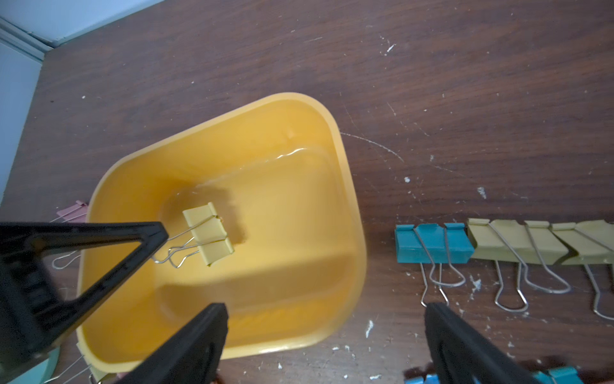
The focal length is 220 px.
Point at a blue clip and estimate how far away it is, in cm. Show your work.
Pixel: (432, 242)
Edges: (396, 244), (470, 243)
Size in pixels = sqrt((470 - 396)**2 + (244 - 243)**2) = 74 px
True size ~ 5.3 cm
Distance = focal length * true size / size in pixels = 220 * 5.3 / 74 = 15.8 cm
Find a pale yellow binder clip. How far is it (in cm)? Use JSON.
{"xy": [209, 232], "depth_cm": 21.8}
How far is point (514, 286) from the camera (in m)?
0.16
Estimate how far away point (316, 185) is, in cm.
21.9
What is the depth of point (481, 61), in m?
0.20
